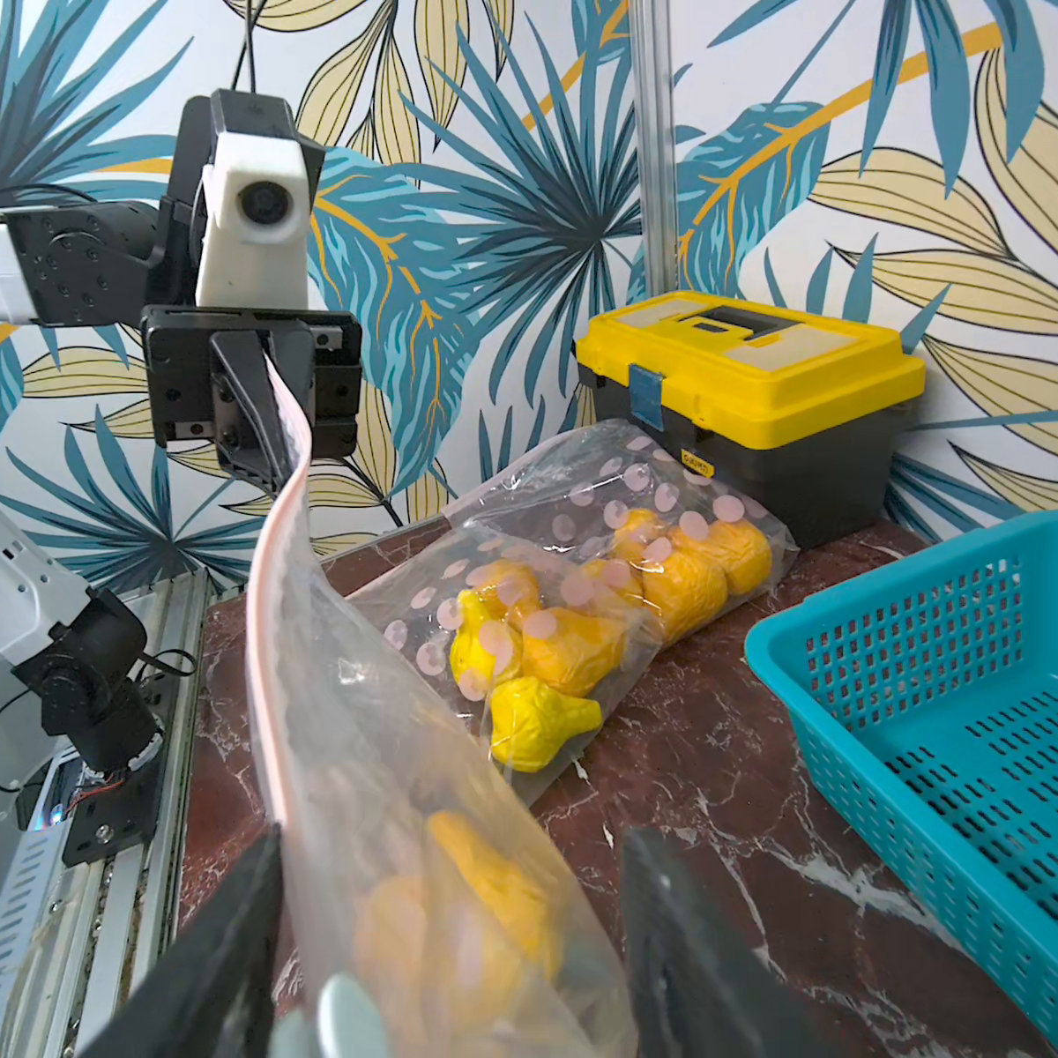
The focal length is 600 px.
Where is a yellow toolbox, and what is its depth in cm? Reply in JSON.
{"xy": [773, 394], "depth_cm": 49.7}
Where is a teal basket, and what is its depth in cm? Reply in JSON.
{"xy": [1043, 692], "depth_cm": 41.0}
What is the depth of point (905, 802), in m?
0.27
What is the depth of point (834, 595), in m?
0.39
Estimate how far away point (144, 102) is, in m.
0.62
